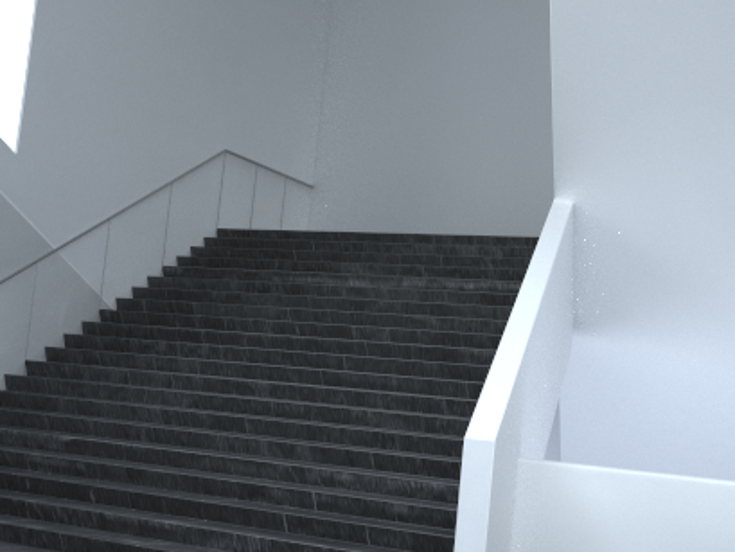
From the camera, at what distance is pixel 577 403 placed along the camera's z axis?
19811mm

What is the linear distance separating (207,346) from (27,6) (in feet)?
13.8

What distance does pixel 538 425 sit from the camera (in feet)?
48.0

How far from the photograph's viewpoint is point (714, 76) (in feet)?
46.5

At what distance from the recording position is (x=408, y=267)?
19.1m

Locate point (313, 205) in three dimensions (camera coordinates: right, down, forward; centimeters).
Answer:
(-85, -112, 2552)

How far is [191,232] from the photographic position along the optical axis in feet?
70.8

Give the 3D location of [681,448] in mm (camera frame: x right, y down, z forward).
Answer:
(3782, 2075, 19033)

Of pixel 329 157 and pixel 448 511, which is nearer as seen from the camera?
pixel 448 511

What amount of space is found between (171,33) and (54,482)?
7.91 metres

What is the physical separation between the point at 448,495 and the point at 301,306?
603cm

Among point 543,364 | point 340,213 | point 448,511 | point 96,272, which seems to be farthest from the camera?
point 340,213

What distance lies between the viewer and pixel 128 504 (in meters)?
14.0

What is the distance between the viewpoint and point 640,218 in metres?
16.3

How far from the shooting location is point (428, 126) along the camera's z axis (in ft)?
80.1

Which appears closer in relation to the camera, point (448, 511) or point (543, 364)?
point (448, 511)

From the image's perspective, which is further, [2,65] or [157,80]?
[157,80]

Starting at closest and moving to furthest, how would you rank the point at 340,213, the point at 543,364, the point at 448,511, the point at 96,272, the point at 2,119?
the point at 448,511 → the point at 543,364 → the point at 2,119 → the point at 96,272 → the point at 340,213

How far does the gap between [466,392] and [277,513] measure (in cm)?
279

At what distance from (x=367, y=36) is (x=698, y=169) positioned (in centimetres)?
1093

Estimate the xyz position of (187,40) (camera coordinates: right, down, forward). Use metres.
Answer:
(-2.35, -3.10, 21.07)

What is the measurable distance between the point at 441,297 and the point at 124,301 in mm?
4153

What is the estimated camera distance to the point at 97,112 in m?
19.0
